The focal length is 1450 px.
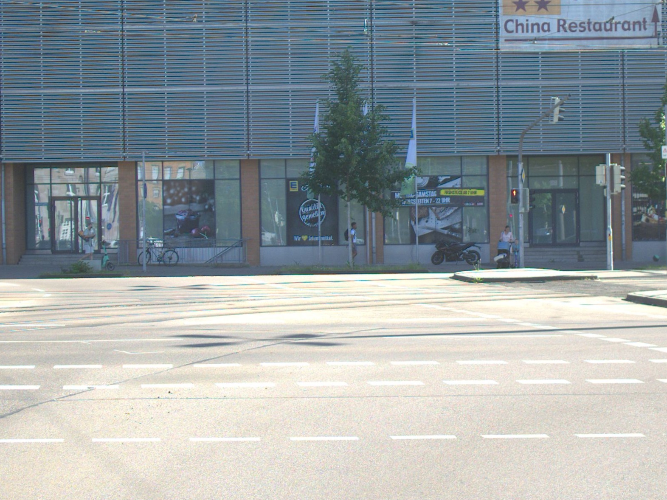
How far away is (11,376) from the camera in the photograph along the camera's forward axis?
13.9 metres

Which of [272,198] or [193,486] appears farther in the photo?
[272,198]

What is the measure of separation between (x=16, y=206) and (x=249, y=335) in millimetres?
46605

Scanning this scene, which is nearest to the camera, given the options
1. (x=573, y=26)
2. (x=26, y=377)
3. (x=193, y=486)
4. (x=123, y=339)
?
(x=193, y=486)

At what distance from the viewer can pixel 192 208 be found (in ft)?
208

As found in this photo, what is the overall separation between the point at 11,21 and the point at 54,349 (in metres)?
48.6

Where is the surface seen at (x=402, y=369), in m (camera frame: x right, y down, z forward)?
(0.70, 1.20, 14.79)

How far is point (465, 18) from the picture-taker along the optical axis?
62283mm

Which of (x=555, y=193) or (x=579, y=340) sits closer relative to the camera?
(x=579, y=340)

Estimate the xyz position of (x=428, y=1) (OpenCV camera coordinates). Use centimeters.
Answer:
(406, -1060, 6234)

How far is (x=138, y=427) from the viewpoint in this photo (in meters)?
10.8

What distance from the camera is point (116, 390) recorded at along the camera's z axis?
1299 cm

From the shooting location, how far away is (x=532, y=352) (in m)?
16.6

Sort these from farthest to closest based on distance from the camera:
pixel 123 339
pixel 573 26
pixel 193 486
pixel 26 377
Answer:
1. pixel 573 26
2. pixel 123 339
3. pixel 26 377
4. pixel 193 486

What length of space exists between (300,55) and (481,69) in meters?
7.78

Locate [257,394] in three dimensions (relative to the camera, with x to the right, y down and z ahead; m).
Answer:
(-0.66, 1.26, 12.69)

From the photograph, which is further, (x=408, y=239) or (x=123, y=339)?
(x=408, y=239)

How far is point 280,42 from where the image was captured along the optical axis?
62.5 m

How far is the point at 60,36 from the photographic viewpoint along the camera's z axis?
6279 centimetres

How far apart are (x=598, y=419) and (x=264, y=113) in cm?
5182

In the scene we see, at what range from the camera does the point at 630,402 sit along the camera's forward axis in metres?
12.3

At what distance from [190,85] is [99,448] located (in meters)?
53.6

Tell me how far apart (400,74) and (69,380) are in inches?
1961
